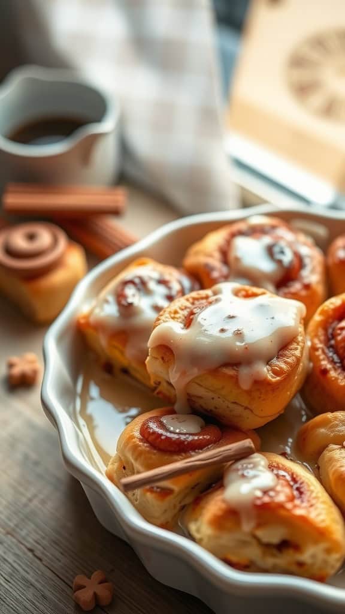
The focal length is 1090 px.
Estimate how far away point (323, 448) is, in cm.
52.8
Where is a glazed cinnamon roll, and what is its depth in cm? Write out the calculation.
Position in the image: (229, 354)
Endpoints: (148, 355), (306, 352)
Apparent size = sqrt((306 - 148)^2 + (355 - 352)^2) = 158 px
True size ≈ 7.7 cm
Depth = focal length * true size / apparent size = 1090 * 7.7 / 158 = 53.1 cm
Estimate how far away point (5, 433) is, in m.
0.614
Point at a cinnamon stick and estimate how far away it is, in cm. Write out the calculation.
Position in the image: (190, 464)
Endpoints: (121, 485), (253, 445)
Apparent size = sqrt((253 - 121)^2 + (485 - 445)^2) = 138 px
True size ≈ 6.3 cm
Depth = focal length * true size / apparent size = 1090 * 6.3 / 138 = 49.8 cm
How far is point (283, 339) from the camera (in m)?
0.533
